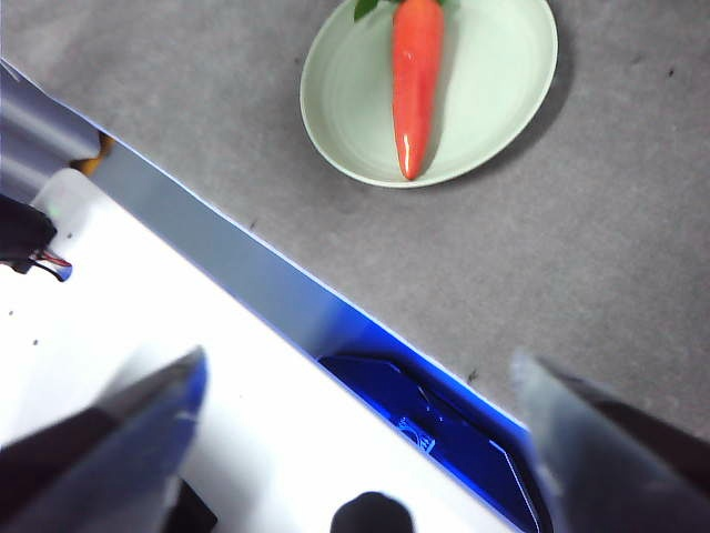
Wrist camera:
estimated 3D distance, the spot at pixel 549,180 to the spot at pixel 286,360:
8.9 inches
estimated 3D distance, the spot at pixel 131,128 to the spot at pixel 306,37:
7.7 inches
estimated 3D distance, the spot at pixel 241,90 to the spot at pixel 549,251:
12.3 inches
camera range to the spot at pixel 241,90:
18.3 inches
